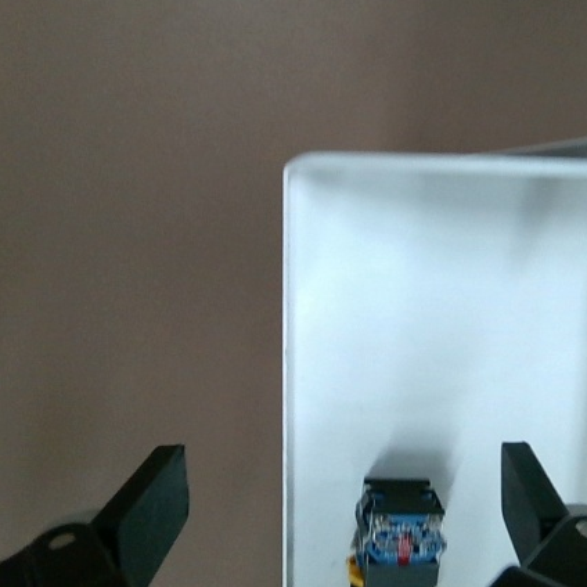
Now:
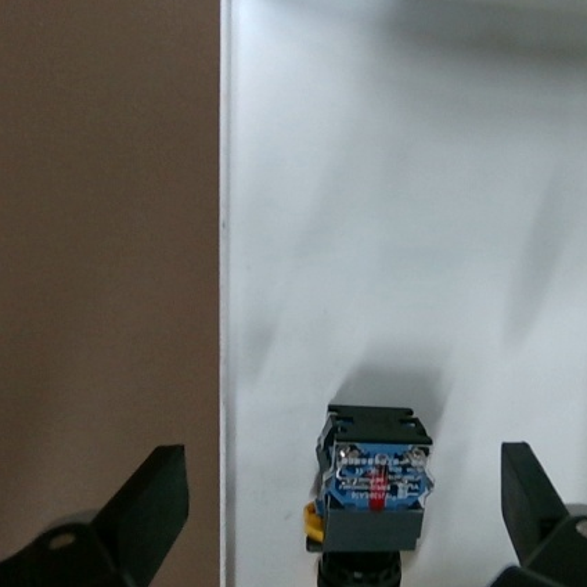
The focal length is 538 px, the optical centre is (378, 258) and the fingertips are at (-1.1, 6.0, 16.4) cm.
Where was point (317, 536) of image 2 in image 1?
[358, 584]
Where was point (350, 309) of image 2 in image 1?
[381, 406]
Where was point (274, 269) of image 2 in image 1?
[323, 378]
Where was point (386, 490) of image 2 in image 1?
[411, 550]
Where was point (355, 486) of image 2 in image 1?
[387, 547]
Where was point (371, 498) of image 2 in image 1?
[399, 556]
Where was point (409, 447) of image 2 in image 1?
[427, 516]
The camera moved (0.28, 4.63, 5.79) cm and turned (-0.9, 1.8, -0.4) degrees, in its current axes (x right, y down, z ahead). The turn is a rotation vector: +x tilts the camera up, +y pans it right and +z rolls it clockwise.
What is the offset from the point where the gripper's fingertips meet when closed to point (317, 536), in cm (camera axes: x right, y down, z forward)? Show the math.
Same point in image 1: (358, 584)
Lens distortion: small
Corrected for the turn = (358, 584) rotated by (0.9, -1.8, 0.4) degrees = (339, 573)
Parallax in y = 573 − 536 = 37 px
Pixels from centre = 573 − 258 = 315 px
Depth = (focal length × move down − pixels from centre × move ahead) ÷ parallax = (538 × 4.63 − 315 × 5.79) ÷ 37 = (2490.94 − 1823.85) ÷ 37 = 667.09 ÷ 37 = 18.0 cm
Right of the camera ≈ -2.1 cm
Down from the camera ≈ 9.4 cm
Offset = (right, down, depth) − fingertips = (-2.1, 9.4, 18.0) − (-1.1, 6.0, 16.4) = (-1.0, 3.4, 1.6) cm
Would closing now pinch that exact spot? no
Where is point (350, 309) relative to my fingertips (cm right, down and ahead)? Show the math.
Same point in image 1: (381, 406)
Lens distortion: small
Corrected for the turn = (381, 406) rotated by (0.9, -1.8, 0.4) degrees = (363, 397)
Parallax in y = 397 − 309 = 88 px
Pixels from centre = 397 − 258 = 139 px
Depth = (focal length × move down − pixels from centre × move ahead) ÷ parallax = (538 × 4.63 − 139 × 5.79) ÷ 88 = (2490.94 − 804.81) ÷ 88 = 1686.13 ÷ 88 = 19.2 cm
Right of the camera = (x − centre x) × depth ÷ focal length = (350 − 378) × 19.2 ÷ 538 = -1.0 cm
Down from the camera = (y − centre y) × depth ÷ focal length = (309 − 258) × 19.2 ÷ 538 = 1.8 cm
Offset = (right, down, depth) − fingertips = (-1.0, 1.8, 19.2) − (-1.1, 6.0, 16.4) = (0.1, -4.2, 2.8) cm
Would closing now pinch that exact spot? no
